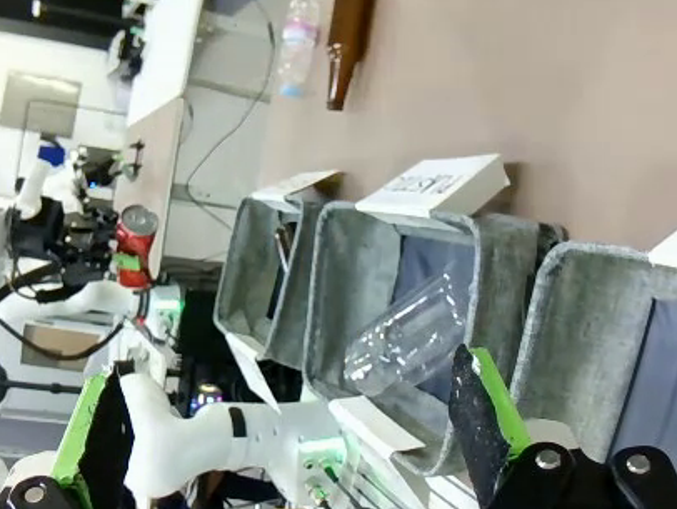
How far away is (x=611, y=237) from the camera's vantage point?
464 millimetres

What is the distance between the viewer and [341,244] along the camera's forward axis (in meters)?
0.714

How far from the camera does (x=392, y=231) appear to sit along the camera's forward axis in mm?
708

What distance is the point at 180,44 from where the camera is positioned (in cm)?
204.7

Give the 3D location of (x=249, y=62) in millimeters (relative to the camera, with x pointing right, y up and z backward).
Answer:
(-367, 812, -2462)

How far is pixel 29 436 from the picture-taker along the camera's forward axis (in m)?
4.744

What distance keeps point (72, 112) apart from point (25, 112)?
0.448 metres

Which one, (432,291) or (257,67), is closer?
(432,291)

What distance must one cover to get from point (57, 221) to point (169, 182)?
1282 mm

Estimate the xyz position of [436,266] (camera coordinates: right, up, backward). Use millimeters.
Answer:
(106, -13, -651)

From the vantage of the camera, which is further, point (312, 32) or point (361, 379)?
point (312, 32)

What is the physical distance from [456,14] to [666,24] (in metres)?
0.297

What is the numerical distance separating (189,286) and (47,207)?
52.09 inches

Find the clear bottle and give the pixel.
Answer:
(406,324)

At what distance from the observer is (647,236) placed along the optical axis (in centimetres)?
43.2

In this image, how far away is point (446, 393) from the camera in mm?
604

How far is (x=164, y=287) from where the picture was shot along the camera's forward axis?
2009 millimetres

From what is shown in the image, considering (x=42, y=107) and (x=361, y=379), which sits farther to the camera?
(x=42, y=107)
